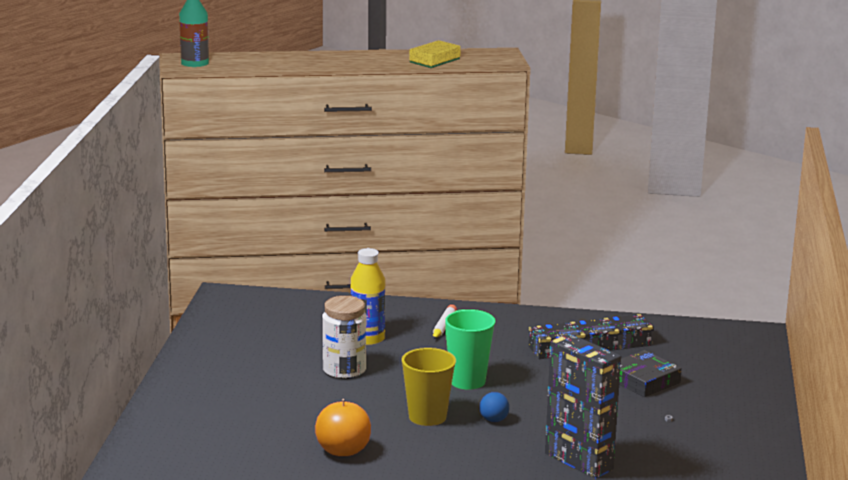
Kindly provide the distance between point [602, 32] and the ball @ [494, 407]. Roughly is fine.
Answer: Approx. 4.0 m
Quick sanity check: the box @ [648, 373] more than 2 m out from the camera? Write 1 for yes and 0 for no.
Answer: 1
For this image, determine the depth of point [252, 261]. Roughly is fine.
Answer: Approx. 4.4 m
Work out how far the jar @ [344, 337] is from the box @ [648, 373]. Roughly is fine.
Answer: Approx. 0.5 m
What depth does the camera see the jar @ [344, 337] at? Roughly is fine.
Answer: Approx. 2.6 m
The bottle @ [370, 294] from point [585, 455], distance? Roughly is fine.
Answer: Approx. 0.5 m
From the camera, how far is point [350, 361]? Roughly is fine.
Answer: Approx. 2.7 m
